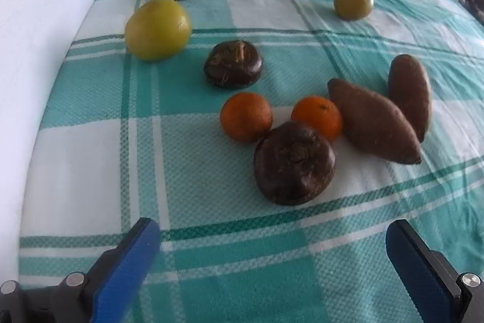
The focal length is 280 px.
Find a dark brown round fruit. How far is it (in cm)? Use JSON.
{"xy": [294, 159], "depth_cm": 15.2}
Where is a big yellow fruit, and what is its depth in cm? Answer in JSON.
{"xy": [158, 31], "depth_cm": 17.5}
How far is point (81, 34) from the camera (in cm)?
20.2
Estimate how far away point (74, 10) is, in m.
0.187
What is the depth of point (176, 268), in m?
0.128
